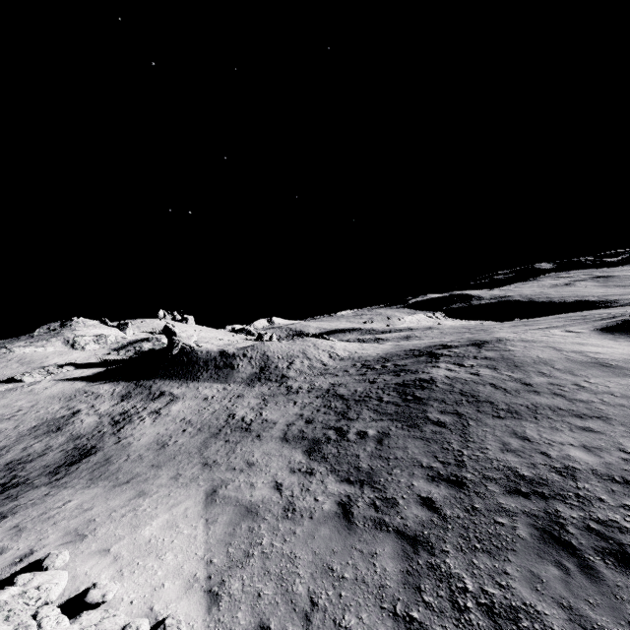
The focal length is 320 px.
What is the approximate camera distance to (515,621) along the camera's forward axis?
459 centimetres

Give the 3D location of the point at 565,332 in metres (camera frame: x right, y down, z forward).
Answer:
(19.11, 1.31, 24.03)

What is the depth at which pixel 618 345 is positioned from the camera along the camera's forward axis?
1875cm

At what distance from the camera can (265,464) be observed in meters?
10.6

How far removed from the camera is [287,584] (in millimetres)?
5848

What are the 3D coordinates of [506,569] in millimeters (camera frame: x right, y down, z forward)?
(3265, 4339, 5371)

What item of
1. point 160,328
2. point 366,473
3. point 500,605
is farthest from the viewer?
point 160,328

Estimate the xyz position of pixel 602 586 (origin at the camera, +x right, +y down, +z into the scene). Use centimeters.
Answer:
(441, 415, 482)

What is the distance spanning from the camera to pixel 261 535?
23.5ft

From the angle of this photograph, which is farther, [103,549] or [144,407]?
[144,407]

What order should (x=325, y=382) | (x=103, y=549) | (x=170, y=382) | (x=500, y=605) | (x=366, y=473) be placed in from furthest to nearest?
(x=170, y=382)
(x=325, y=382)
(x=366, y=473)
(x=103, y=549)
(x=500, y=605)

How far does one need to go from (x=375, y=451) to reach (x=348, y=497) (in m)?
2.34

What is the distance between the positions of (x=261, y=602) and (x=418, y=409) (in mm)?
8787

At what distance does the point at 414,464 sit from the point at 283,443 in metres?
5.28

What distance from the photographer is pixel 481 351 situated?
19.2 m

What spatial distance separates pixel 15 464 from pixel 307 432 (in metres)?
15.3

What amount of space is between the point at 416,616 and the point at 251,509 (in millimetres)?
4606

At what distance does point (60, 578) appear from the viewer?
18.8 feet

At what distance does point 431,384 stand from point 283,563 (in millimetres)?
10748

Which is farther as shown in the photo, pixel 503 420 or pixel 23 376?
pixel 23 376

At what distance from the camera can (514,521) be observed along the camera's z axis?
20.7 feet

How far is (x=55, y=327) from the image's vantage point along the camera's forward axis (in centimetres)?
5209

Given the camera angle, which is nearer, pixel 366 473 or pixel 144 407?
pixel 366 473
